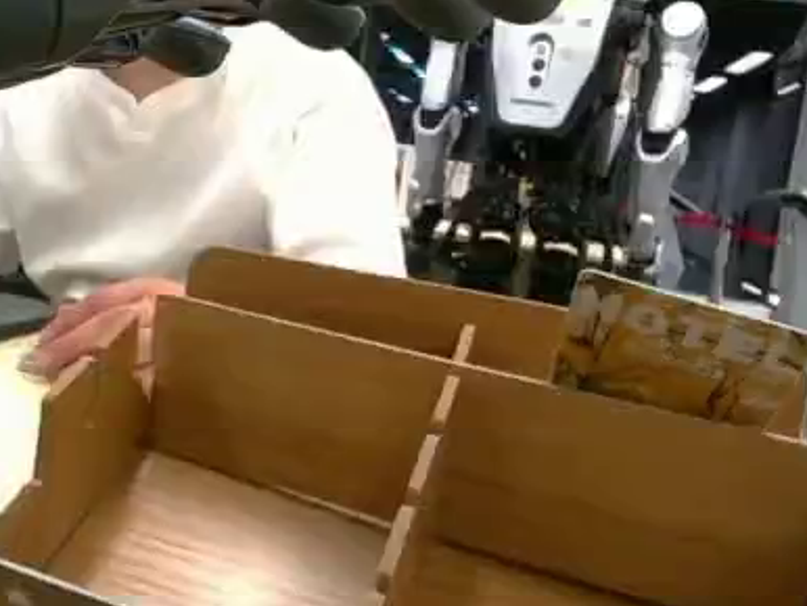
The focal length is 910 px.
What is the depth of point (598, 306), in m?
0.21
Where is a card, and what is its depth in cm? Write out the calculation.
Pixel: (661, 352)
Endpoints: (565, 325), (805, 379)
Size in pixels = √((805 - 565)² + (379 - 325)²) = 246 px
True size ≈ 5.5 cm
Depth = focal length × true size / size in pixels = 910 × 5.5 / 246 = 20.3 cm
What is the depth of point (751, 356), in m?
0.21
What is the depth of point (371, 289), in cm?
27.9
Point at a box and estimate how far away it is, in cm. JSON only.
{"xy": [348, 490], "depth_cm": 26.4}
